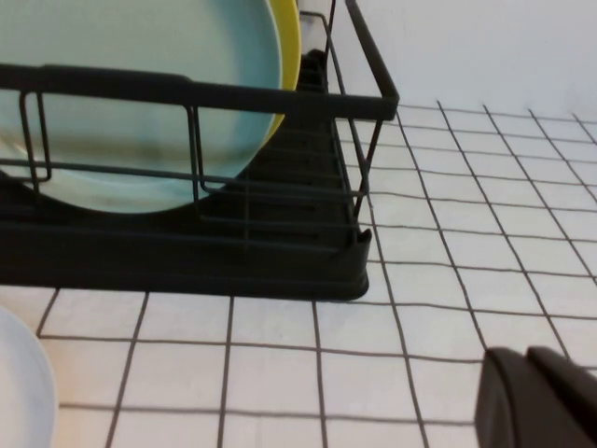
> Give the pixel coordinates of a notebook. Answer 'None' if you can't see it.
None
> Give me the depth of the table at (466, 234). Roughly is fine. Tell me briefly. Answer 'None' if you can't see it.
Somewhere near 431 mm.
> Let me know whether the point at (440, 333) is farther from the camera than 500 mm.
No.
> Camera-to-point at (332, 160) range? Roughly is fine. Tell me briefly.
Roughly 460 mm.
